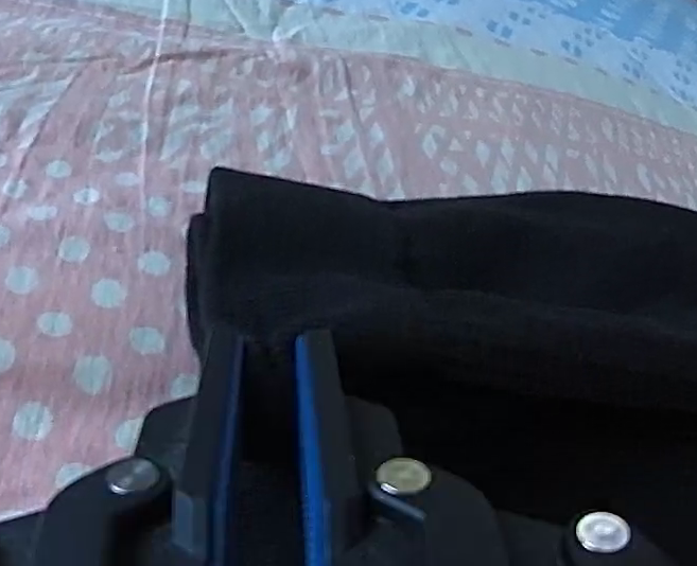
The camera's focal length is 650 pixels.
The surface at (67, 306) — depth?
6.4 in.
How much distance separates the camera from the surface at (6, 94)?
8.7 in.
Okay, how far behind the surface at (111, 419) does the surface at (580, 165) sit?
7.6 in.
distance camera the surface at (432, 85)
13.9 in.
